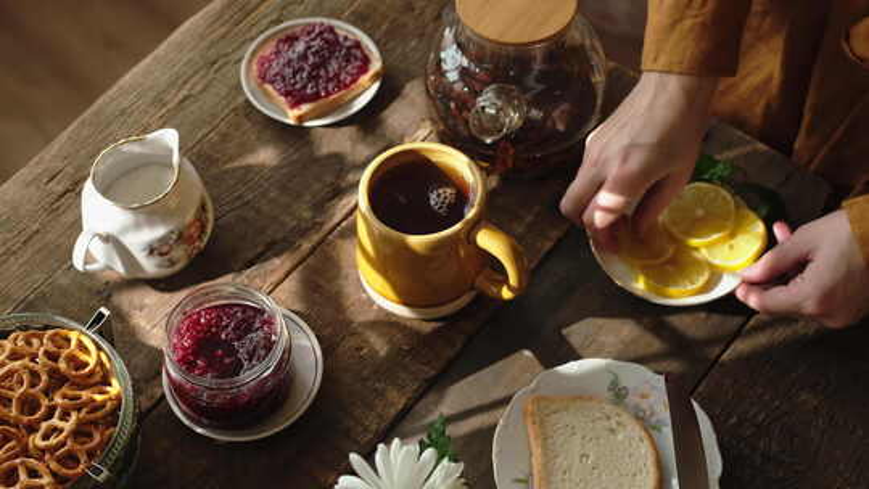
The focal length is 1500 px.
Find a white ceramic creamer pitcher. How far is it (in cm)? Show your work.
Pixel: (142, 209)
Endpoints: (118, 272), (174, 131)
Size in the image = √((174 − 118)² + (272 − 131)²) = 152 px
True size ≈ 11.8 cm
Distance from the camera = focal length × true size / size in the image = 1500 × 11.8 / 152 = 116.4 cm
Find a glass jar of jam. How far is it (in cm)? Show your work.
Pixel: (227, 356)
Endpoints: (221, 283), (235, 427)
Size in the image = √((235 − 221)² + (427 − 283)²) = 145 px
True size ≈ 10.5 cm
Distance from the camera = focal length × true size / size in the image = 1500 × 10.5 / 145 = 108.6 cm
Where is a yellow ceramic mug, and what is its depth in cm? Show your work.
Pixel: (436, 253)
Endpoints: (362, 179), (507, 299)
Size in the image = √((507 − 362)² + (299 − 179)²) = 188 px
True size ≈ 14.3 cm
Distance from the camera = focal length × true size / size in the image = 1500 × 14.3 / 188 = 114.1 cm
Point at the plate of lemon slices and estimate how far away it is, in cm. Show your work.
Pixel: (687, 248)
Endpoints: (612, 279), (761, 221)
Size in the image = √((761 − 612)² + (279 − 221)²) = 160 px
True size ≈ 12.8 cm
Distance from the camera = focal length × true size / size in the image = 1500 × 12.8 / 160 = 120.0 cm
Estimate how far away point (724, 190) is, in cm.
121.7
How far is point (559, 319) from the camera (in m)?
1.19
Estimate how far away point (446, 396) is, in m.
1.15
